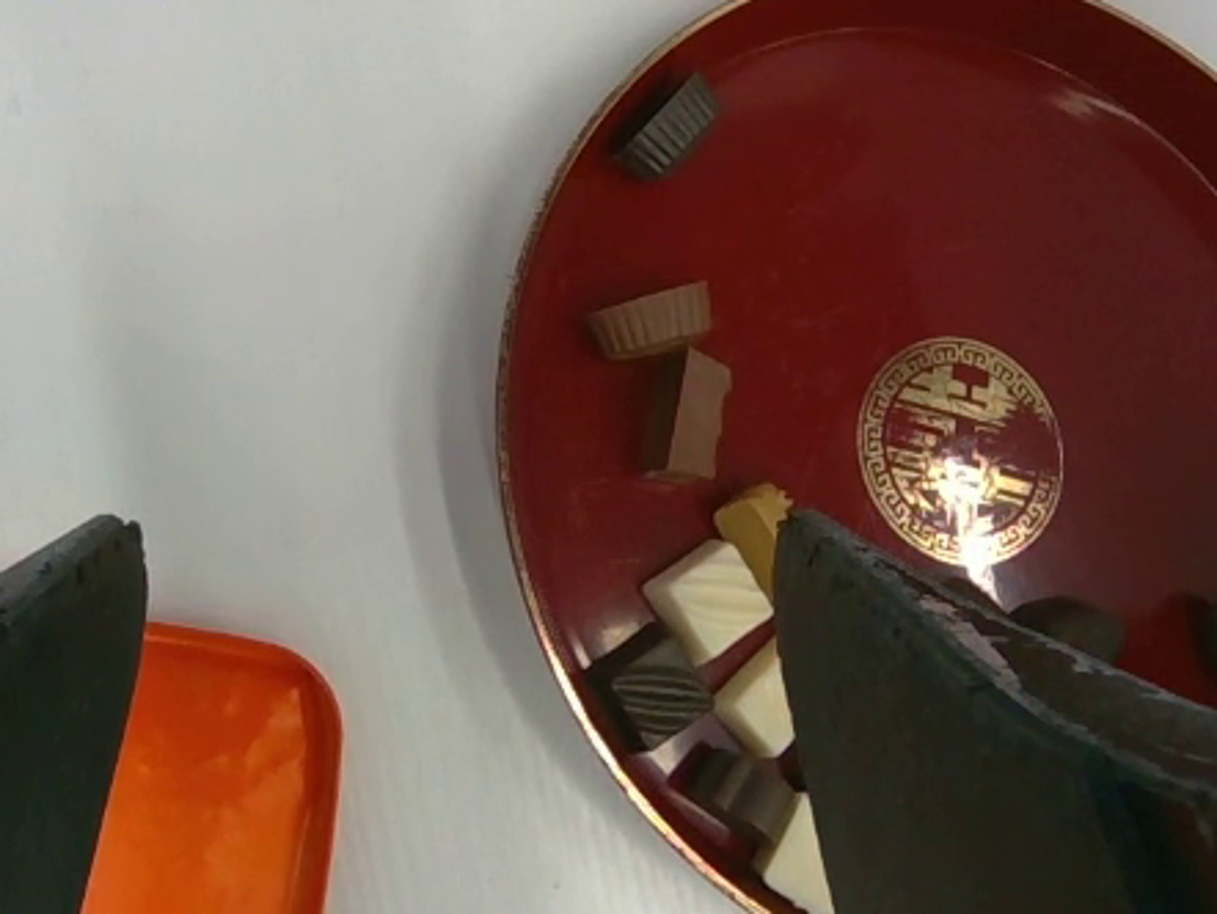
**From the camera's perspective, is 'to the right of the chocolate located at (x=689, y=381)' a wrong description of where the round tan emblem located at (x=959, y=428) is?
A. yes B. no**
B

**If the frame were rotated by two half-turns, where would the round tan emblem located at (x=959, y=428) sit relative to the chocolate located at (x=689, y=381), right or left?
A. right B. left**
A

